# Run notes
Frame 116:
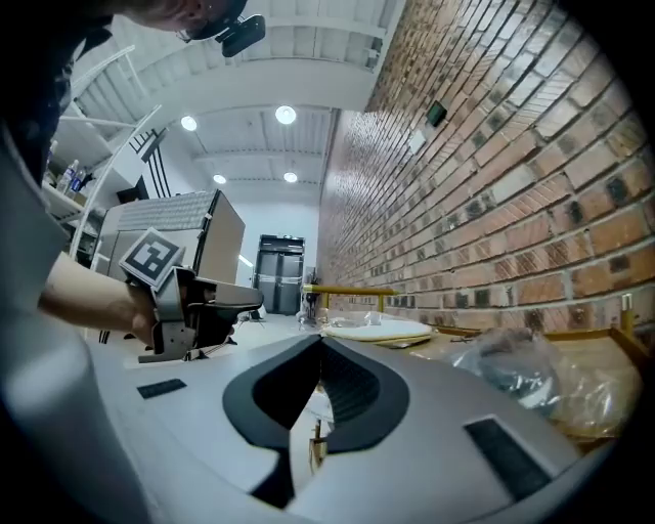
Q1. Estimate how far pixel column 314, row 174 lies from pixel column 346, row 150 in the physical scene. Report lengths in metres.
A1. 4.61m

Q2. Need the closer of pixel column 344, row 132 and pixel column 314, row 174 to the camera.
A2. Pixel column 344, row 132

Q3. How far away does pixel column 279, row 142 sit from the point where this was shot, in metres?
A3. 4.61m

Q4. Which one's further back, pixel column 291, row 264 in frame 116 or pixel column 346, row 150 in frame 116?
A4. Pixel column 291, row 264 in frame 116

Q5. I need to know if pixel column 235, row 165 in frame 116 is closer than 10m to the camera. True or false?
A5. True

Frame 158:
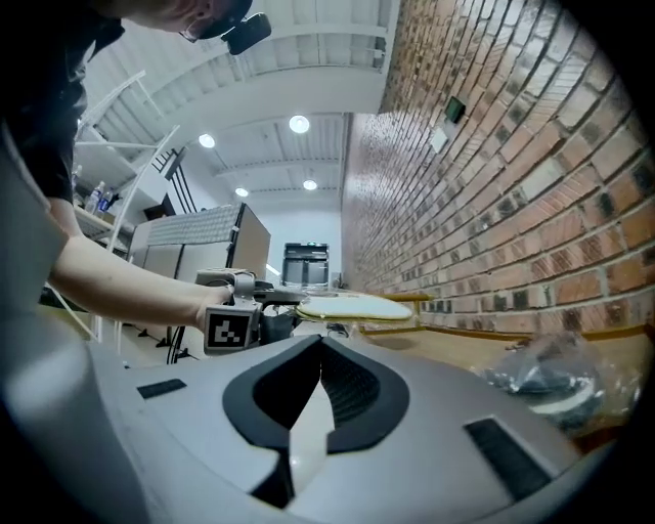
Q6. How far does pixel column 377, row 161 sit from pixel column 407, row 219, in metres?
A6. 0.94m

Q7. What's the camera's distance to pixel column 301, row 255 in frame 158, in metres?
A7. 6.27m

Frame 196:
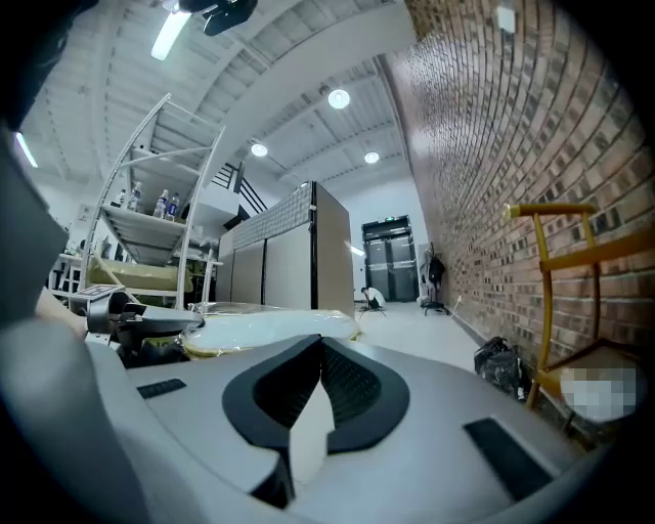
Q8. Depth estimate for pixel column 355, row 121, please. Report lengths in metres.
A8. 4.03m

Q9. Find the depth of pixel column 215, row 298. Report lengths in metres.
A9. 2.94m

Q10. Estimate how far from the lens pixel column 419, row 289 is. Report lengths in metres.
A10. 4.60m

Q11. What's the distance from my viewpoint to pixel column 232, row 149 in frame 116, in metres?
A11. 4.72m

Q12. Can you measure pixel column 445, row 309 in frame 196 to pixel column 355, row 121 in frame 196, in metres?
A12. 5.89m

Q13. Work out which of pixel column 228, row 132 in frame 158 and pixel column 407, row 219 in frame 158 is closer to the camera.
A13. Pixel column 407, row 219 in frame 158

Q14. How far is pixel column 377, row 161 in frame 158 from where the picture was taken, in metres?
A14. 1.38m

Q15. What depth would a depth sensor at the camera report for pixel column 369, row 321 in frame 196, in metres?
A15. 2.59m

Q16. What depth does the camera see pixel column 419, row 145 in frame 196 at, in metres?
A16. 2.41m

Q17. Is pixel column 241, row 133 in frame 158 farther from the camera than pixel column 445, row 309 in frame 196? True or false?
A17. True

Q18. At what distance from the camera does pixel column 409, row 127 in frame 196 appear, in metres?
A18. 2.55m

